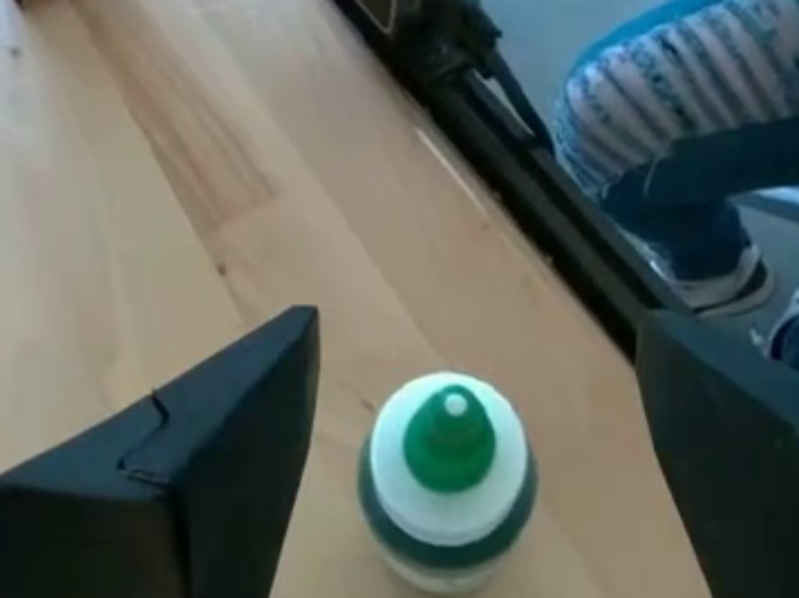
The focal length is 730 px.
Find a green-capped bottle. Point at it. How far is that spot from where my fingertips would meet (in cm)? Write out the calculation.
Where the fingertips would meet: pixel (476, 340), depth ≈ 11.0 cm
Green-capped bottle: pixel (444, 462), depth ≈ 11.7 cm
Ahead = object depth - fingertip depth = 11.7 - 11.0 = 0.7 cm
Right of the fingertips ≈ -0.5 cm
Down from the fingertips ≈ 2.1 cm
Distance = sqrt(ahead^2 + right^2 + down^2) = sqrt(0.7^2 + (-0.5)^2 + 2.1^2) = 2.3 cm
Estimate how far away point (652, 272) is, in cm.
24.4
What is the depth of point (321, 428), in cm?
22.0
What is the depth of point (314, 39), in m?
0.306
